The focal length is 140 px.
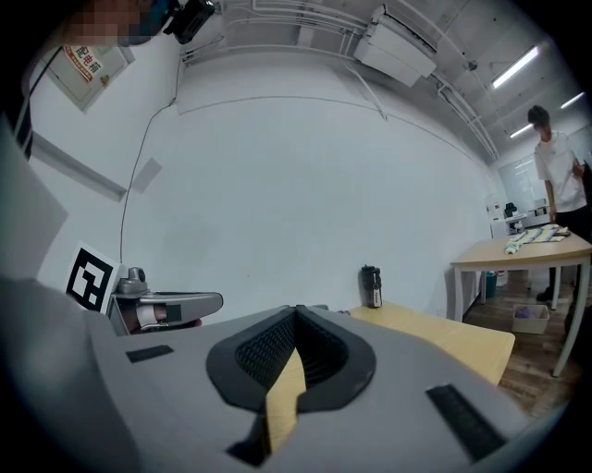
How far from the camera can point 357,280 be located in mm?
621

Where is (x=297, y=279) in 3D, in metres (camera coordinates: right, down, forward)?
(0.003, 0.189, 0.582)

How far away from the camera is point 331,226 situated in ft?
2.110

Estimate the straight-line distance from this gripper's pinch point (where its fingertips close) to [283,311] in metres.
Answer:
0.011

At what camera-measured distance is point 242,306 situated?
53.0 cm

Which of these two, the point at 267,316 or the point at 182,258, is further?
the point at 182,258

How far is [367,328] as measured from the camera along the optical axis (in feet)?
0.226

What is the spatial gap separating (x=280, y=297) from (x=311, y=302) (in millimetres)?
136

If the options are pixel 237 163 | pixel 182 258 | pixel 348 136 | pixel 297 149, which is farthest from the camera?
pixel 348 136

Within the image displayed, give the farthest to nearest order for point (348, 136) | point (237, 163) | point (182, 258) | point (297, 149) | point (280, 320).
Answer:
point (348, 136) → point (297, 149) → point (237, 163) → point (182, 258) → point (280, 320)

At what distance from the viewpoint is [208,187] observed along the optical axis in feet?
1.926

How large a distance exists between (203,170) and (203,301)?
2.337 ft

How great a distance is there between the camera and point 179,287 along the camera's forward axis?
0.497m

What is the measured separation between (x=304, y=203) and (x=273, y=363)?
2.027 feet

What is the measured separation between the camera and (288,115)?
2.392ft

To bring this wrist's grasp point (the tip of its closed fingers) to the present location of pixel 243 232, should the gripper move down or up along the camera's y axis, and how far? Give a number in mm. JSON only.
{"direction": "up", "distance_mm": 66}

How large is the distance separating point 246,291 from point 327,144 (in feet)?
2.899

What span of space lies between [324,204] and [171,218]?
0.745m

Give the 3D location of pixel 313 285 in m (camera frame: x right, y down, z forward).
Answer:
(0.072, 0.217, 0.588)

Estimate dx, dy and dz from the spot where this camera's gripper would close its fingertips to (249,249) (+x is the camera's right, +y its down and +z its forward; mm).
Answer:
(-193, 8, 466)

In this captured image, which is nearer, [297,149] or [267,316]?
[267,316]

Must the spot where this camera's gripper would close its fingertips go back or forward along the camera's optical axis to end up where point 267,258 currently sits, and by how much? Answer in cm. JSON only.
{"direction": "forward", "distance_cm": 47.2}

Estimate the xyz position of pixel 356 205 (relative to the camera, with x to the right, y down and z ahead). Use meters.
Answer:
(0.311, -0.155, 0.684)

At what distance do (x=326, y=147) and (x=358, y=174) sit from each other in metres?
0.239

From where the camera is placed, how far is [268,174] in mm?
640

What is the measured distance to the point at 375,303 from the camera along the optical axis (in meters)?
0.527
